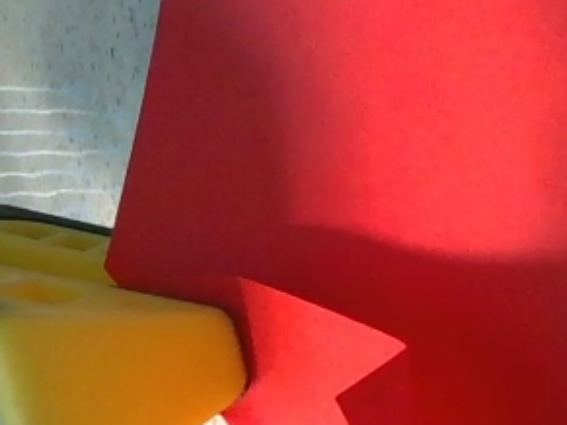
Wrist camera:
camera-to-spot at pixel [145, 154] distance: 6 inches
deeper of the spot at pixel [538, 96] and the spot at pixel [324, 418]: the spot at pixel [324, 418]
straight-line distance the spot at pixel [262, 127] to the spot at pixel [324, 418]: 2 inches
